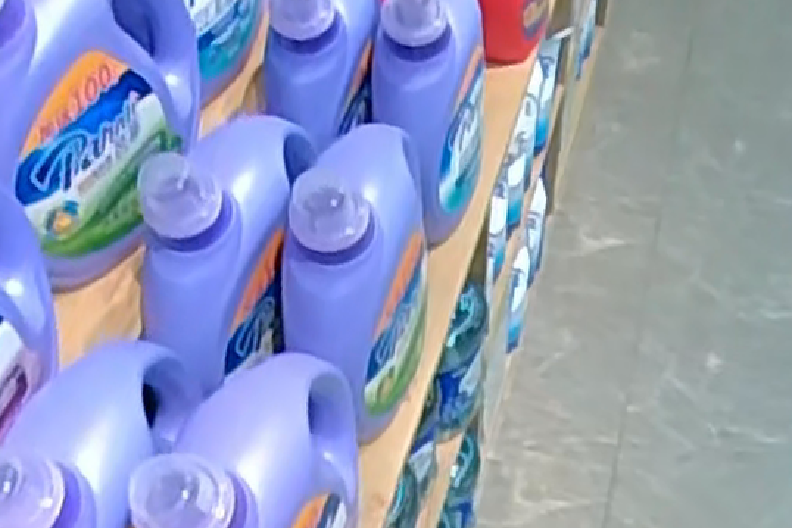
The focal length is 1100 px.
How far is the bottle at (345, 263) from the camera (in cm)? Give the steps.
Edge pixels: (365, 123), (365, 442)
Real size ≈ 25.8 cm
Size in pixels = 442 - 123 = 319 px
Depth = focal length * real size / size in pixels = 1100 * 25.8 / 319 = 89.0 cm
